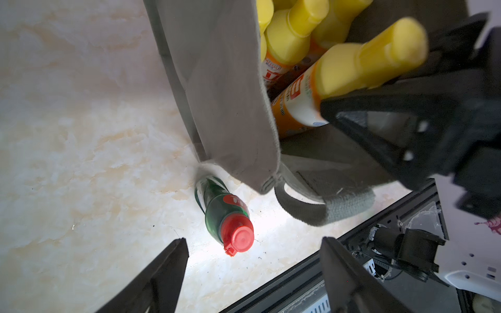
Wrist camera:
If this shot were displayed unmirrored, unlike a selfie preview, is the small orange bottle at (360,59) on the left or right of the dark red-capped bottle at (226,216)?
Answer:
Right
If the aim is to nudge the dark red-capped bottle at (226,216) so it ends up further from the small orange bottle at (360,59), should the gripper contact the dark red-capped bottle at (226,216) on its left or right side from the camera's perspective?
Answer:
Right
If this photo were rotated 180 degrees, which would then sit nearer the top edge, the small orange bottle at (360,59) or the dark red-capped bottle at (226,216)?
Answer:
The dark red-capped bottle
